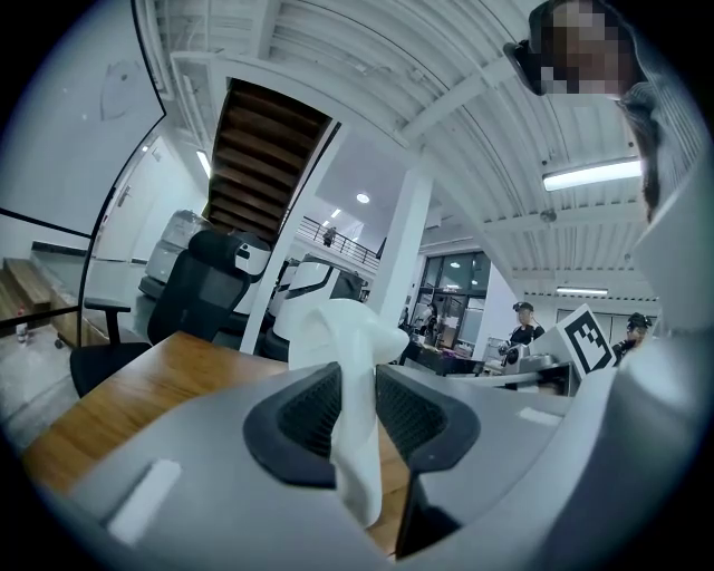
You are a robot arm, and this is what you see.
Tell me if the chair located at x=213, y=293 is beyond 100 centimetres from the camera.
No.
How far does the point at x=461, y=286 lie from the point of view of this shot? Answer in cm.
Approx. 651 centimetres.
Is the point at x=453, y=309 in excess of 1100 centimetres from the lens?
No.
Can you see whether the point at x=411, y=241 or the point at x=210, y=257 is farther from the camera?
The point at x=411, y=241.
I'm wondering how far the point at x=461, y=286 is from the point at x=210, y=257. Answer in cm.
Approx. 780 centimetres.
Is the gap between the camera and the point at x=252, y=195 smaller than 400 centimetres?
Yes.
More than 79 centimetres between the camera and the point at x=295, y=181?
Yes.
